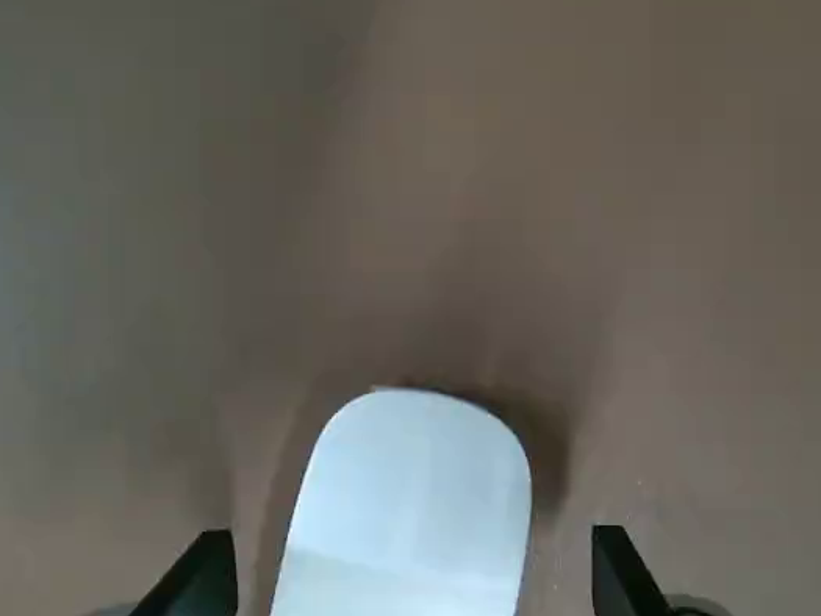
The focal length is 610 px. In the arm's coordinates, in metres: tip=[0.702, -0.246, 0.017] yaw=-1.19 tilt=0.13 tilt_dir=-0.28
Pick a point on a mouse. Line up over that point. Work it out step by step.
Mouse: at (404, 555)
Spot straight below the gripper: (419, 533)
Error right in the picture ≈ -0.004 m
Error up in the picture ≈ -0.004 m
Picture right, in the arm's axes = (cos(yaw), sin(yaw)) = (cos(-1.19), sin(-1.19)) = (0.372, -0.928)
Picture up, in the arm's axes = (-sin(yaw), cos(yaw)) = (0.928, 0.372)
Move = error right × picture right + error up × picture up = -0.004 × (0.372, -0.928) + (-0.004) × (0.928, 0.372) = (-0.005, 0.002) m
Target = tip + move = (0.702, -0.246) + (-0.005, 0.002) = (0.697, -0.244) m
Distance to move = √((-0.005)² + 0.002²) = 0.005 m
Lined up before the move (within 0.02 m)? 0.005 < 0.02, so yes
